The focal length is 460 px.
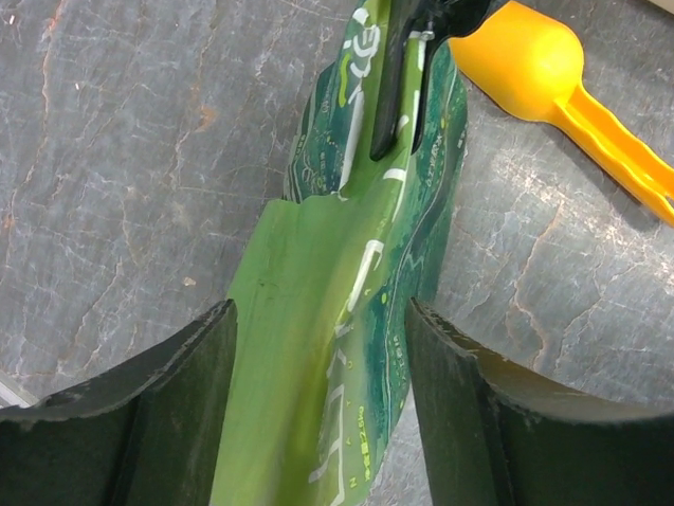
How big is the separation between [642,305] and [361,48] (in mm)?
288

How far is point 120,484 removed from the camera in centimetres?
6.4

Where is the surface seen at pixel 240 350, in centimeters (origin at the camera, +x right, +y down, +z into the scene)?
(-3.8, 3.8, 17.8)

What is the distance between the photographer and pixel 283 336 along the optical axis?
155mm

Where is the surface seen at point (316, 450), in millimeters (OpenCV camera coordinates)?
(-6, 60, 139)

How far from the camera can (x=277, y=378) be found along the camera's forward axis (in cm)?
14.9

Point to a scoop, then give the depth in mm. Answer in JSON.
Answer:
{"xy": [590, 100], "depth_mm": 304}

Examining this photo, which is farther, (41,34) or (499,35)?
(41,34)

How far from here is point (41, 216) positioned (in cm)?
35.6

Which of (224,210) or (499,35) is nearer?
(499,35)

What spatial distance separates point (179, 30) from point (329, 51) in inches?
4.66

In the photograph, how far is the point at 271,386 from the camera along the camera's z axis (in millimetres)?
151

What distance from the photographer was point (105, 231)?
352 millimetres

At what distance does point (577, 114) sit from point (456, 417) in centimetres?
28.7

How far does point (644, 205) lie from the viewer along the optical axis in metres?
0.323

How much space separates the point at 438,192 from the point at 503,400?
163mm

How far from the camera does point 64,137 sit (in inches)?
13.97
